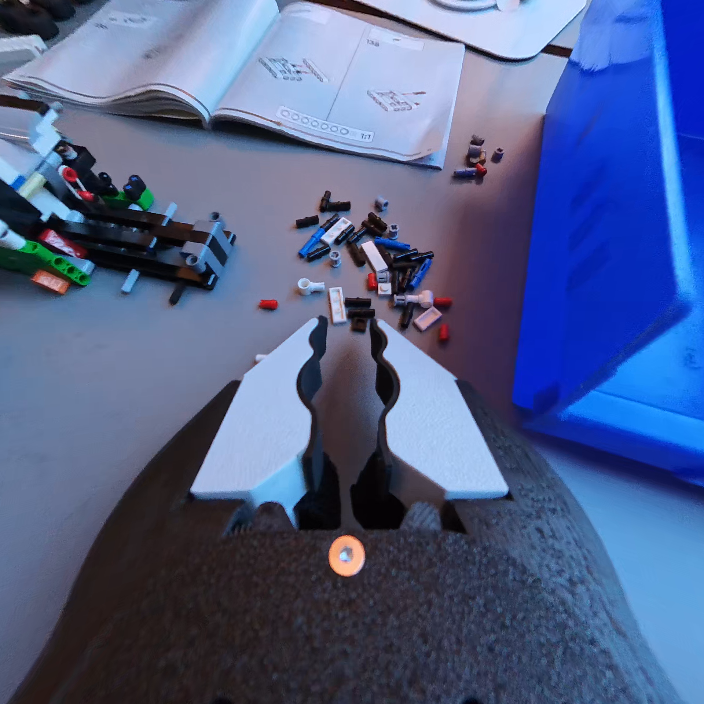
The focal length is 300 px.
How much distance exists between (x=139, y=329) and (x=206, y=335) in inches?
1.59

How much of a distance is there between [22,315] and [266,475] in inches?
8.52

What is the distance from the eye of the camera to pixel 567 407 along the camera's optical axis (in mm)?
107

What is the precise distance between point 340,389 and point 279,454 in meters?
0.09

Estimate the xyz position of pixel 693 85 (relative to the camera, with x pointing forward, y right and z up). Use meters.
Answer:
(0.216, 0.250, 0.195)

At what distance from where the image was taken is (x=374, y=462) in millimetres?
148

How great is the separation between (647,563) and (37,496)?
11.22 inches

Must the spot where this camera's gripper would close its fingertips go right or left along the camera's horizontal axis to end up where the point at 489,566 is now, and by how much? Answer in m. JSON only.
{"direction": "right", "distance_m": 0.023}

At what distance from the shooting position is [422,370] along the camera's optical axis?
9.8 centimetres

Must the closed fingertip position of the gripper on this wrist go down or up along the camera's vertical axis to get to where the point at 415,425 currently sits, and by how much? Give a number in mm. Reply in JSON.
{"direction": "down", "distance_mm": 35}

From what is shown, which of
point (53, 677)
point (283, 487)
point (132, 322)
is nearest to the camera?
point (53, 677)

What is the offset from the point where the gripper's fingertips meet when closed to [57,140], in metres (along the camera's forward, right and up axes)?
(0.009, -0.160, 0.100)

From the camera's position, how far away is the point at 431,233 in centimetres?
20.4

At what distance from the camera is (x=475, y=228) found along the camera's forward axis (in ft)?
0.68

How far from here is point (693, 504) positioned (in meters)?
0.14

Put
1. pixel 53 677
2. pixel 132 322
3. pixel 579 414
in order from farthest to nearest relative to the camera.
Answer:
pixel 132 322 > pixel 579 414 > pixel 53 677

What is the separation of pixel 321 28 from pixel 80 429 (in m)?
0.39

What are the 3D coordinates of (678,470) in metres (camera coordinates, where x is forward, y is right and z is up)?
(0.117, 0.129, -0.047)

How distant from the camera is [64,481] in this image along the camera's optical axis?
0.14 meters

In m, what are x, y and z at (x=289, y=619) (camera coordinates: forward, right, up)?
(0.043, -0.009, -0.039)

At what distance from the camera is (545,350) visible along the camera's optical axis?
0.13 metres

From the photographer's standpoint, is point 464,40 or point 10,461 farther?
point 464,40

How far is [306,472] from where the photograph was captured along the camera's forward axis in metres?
0.07

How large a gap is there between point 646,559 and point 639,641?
3.2cm

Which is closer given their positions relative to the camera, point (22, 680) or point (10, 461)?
point (22, 680)

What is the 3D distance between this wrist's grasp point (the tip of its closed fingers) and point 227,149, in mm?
193

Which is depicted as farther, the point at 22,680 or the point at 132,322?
the point at 132,322
